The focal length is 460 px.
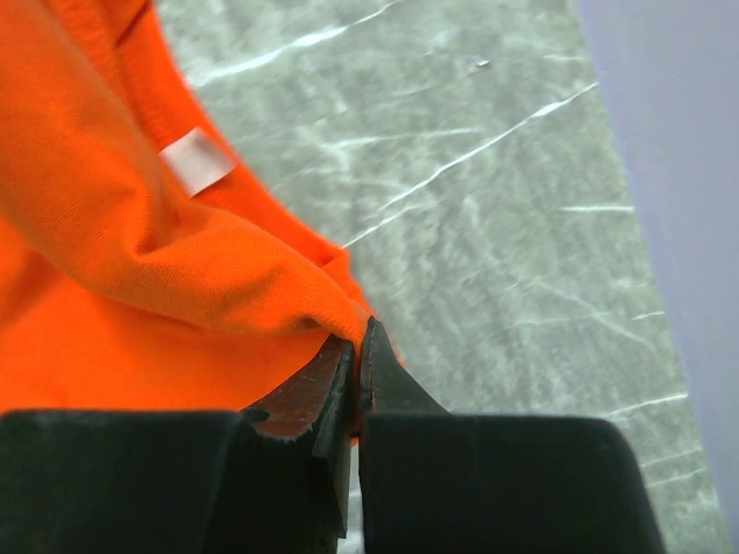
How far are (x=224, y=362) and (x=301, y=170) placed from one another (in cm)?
10.8

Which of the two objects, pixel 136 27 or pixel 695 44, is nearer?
pixel 136 27

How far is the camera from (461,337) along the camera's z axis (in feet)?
0.92

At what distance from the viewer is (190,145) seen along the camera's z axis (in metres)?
0.22

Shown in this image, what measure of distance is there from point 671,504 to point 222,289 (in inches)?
14.76

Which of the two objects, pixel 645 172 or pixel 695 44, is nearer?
pixel 695 44

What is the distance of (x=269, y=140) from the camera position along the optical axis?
0.802 ft

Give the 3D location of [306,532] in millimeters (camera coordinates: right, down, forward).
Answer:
(-8, 34, 61)

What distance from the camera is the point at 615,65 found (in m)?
0.30

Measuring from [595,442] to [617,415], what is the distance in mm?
342

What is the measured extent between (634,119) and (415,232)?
176 millimetres

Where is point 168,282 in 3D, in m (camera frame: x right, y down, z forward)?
(-0.063, 0.002, 0.145)

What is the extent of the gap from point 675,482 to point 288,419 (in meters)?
0.39

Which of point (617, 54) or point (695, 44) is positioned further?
point (617, 54)

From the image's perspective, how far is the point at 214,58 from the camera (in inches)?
9.26

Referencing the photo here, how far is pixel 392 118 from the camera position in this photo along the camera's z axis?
266 mm

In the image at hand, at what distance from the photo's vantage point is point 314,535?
2.63 inches

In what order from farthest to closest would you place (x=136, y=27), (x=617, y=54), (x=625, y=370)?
1. (x=625, y=370)
2. (x=617, y=54)
3. (x=136, y=27)

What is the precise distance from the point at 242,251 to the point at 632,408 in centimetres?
30.9

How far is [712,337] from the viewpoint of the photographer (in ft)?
1.03

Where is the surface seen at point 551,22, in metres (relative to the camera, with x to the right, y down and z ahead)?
(0.122, -0.170, 0.301)

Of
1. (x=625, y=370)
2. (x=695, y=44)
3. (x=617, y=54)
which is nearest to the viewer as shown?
(x=695, y=44)

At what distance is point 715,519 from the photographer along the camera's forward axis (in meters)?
0.35
